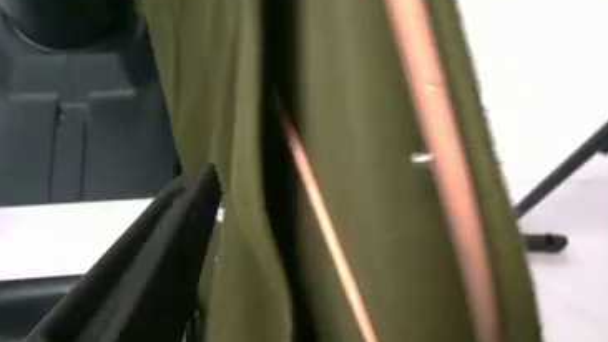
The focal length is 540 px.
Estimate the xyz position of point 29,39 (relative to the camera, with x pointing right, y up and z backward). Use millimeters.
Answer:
(-191, 92, -412)

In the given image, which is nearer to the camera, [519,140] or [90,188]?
[90,188]

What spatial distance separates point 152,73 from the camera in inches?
16.21

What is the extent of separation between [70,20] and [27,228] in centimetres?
14.1

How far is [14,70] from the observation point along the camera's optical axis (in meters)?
0.410

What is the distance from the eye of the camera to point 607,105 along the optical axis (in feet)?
4.483

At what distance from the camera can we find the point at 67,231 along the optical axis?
1.182ft

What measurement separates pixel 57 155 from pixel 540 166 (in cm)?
115.8

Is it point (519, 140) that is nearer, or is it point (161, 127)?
point (161, 127)

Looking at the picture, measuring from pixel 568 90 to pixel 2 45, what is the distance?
4.402 feet

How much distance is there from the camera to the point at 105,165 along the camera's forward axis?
0.383 meters

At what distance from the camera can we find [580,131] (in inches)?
52.10

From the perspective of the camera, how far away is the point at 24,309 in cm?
35.1

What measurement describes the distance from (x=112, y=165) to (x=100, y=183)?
0.015m

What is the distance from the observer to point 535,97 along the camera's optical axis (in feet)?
4.462

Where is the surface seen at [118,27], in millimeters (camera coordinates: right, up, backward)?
(-131, 103, -415)

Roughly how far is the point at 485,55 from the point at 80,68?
120.5cm

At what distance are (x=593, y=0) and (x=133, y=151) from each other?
1.590 meters

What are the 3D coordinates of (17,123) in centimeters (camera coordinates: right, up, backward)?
(-19.1, 3.1, -39.5)

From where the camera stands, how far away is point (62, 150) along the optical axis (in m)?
0.387
